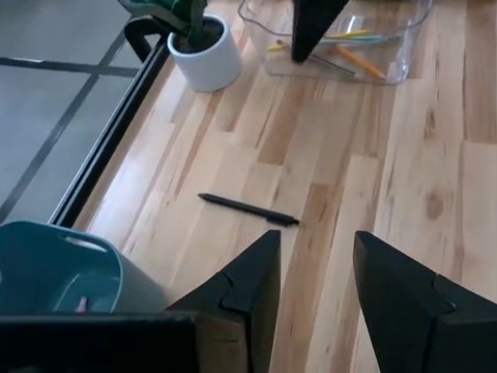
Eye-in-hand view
You point straight at the teal bin @ (63, 268) after moving 30 centimetres left and 18 centimetres down.
